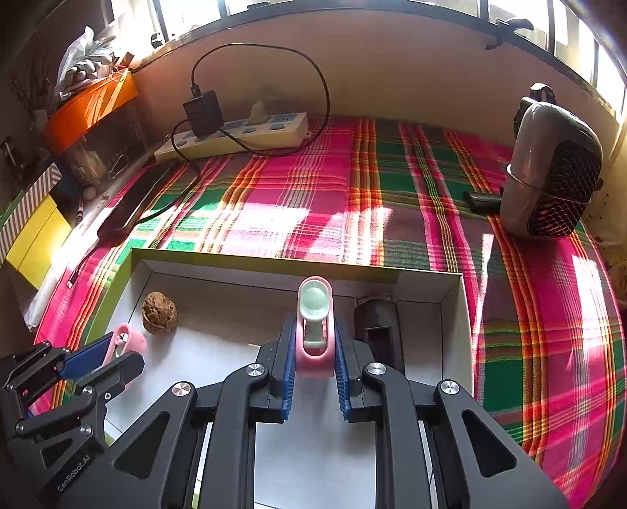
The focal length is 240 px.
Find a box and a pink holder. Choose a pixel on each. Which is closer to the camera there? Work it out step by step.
Box: at (234, 303), depth: about 16.1 cm
Pink holder: at (312, 361), depth: about 10.3 cm
Comparison: 10.3 < 16.1
Closer: pink holder
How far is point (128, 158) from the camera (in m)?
0.376
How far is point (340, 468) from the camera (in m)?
0.095
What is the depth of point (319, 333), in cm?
10.8
